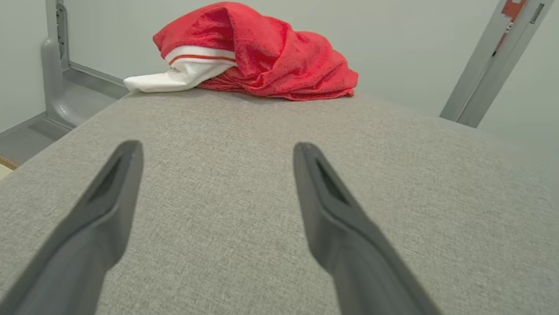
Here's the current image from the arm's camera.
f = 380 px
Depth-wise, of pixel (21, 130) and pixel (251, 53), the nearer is pixel (251, 53).
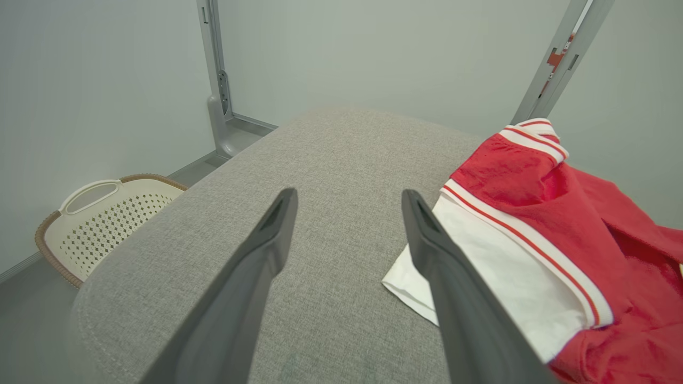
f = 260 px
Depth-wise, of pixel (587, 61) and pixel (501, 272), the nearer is pixel (501, 272).
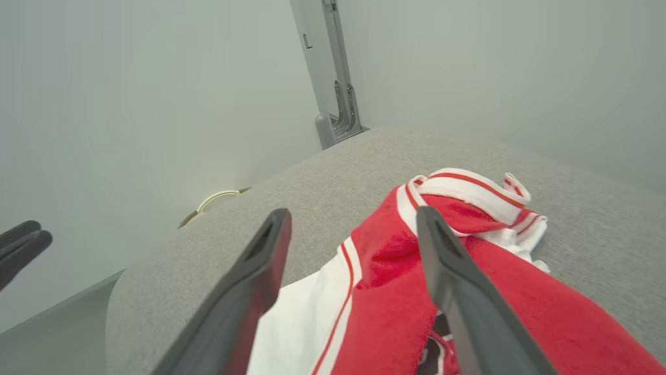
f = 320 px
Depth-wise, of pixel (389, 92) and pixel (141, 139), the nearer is pixel (141, 139).
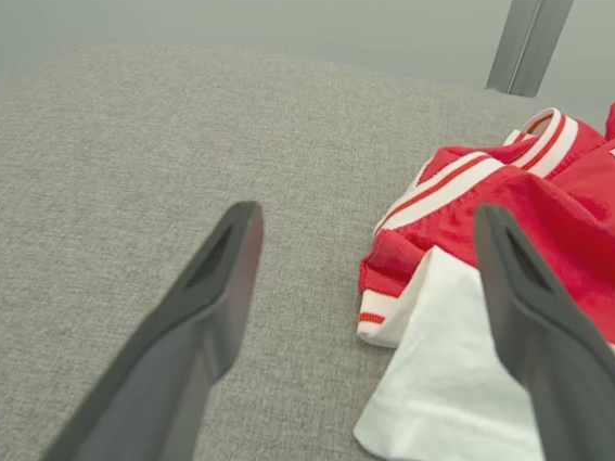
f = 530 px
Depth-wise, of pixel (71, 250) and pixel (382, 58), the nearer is pixel (71, 250).
